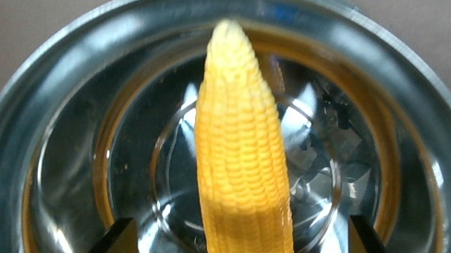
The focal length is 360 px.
1. Estimate how far from the lens the corn near (244, 193) is.
1. 9 cm
2. 17 cm
2
2. The corn near (244, 193) — how much sideways and how much up or down to line up?
Left 0 cm; up 1 cm.
